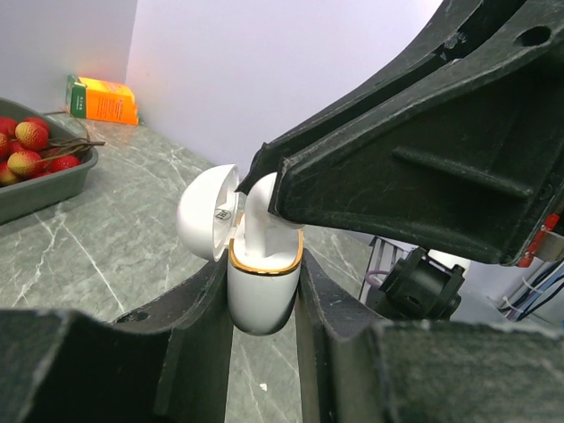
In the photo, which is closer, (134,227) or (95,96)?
(134,227)

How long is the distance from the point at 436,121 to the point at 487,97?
1.6cm

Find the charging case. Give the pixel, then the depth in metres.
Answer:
(261, 295), 0.098 metres

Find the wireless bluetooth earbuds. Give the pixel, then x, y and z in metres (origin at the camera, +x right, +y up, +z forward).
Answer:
(261, 220), at (-0.006, -0.003, 0.096)

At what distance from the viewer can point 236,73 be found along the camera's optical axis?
2.475 feet

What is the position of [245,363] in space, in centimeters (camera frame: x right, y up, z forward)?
(-4.1, -17.3, 39.4)

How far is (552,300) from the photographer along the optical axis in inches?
27.37

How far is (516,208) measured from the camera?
105 millimetres

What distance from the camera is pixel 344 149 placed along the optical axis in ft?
0.28

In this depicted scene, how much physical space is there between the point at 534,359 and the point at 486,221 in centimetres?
8.7

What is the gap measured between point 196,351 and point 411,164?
70mm

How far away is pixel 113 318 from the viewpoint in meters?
0.38

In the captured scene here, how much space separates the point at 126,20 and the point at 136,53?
0.232 ft

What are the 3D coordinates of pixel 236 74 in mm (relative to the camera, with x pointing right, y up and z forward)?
(-97, 296, 754)

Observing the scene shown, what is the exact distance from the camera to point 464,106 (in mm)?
90

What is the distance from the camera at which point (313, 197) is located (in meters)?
0.09

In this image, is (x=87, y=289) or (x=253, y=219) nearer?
(x=253, y=219)

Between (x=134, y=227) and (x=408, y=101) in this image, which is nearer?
(x=408, y=101)

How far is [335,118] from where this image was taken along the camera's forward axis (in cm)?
10.5
